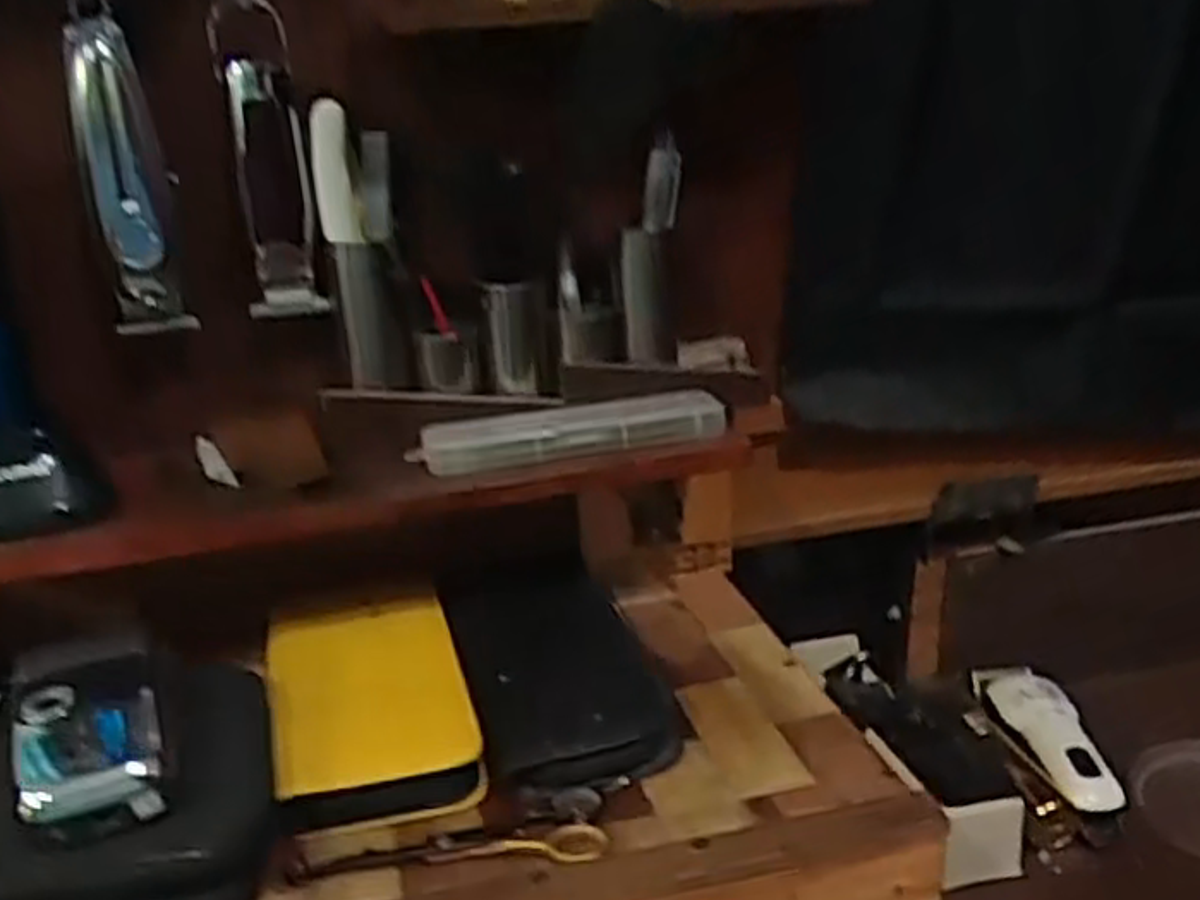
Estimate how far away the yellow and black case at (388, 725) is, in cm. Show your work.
Opposite edges: (352, 606), (392, 824)
Real span ≈ 11.4 cm
Span in the image = sqrt((392 - 352)^2 + (824 - 606)^2) = 222 px
Focal length ≈ 1130 px
Distance from the camera = focal length * real span / span in the image = 1130 * 11.4 / 222 = 58.0 cm
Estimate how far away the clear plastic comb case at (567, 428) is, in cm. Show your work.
Opposite edges: (410, 454), (725, 412)
Real span ≈ 16.6 cm
Span in the image = sqrt((725 - 410)^2 + (454 - 412)^2) = 318 px
Distance from the camera = focal length * real span / span in the image = 1130 * 16.6 / 318 = 59.0 cm
